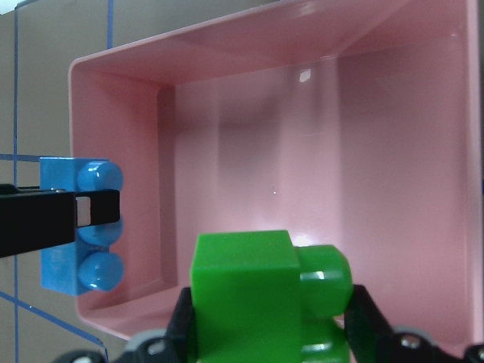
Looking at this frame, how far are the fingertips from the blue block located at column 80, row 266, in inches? The blue block located at column 80, row 266 is 6.3 inches away.
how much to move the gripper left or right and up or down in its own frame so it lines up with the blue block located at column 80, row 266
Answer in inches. It's 4.9 inches left and 0.8 inches down in the gripper's frame.
